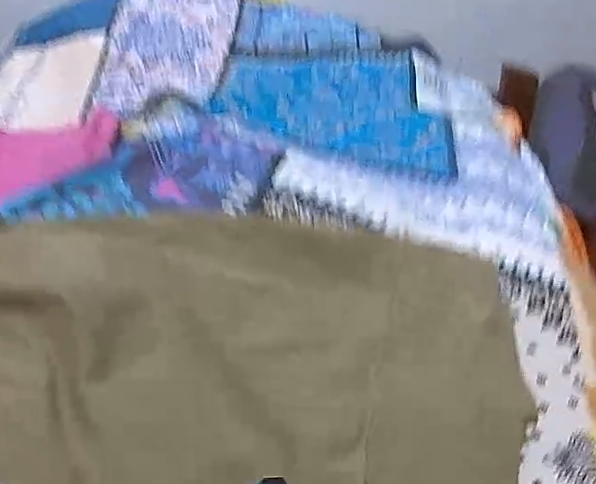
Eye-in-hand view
Is the camera more than 20 inches away from point <137, 237>? no
Straight-line distance, point <77, 150> to point <400, 429>, in inches? Number only. 16.7
Any idea how far point <80, 67> is from point <170, 232>, in inches? Number only. 19.0
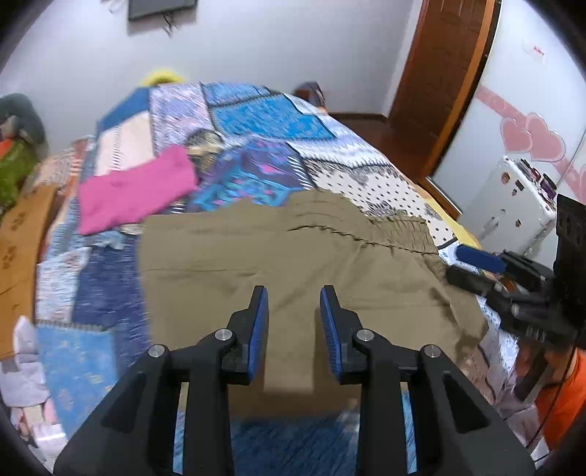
Is the camera more than 33 inches away from point <405, 139>? yes
Straight-line distance, point <385, 289> to point <199, 110>, in inches? Number only. 23.8
Any idea how far point <164, 182> is from point <405, 139>, in inches? Number only. 87.1
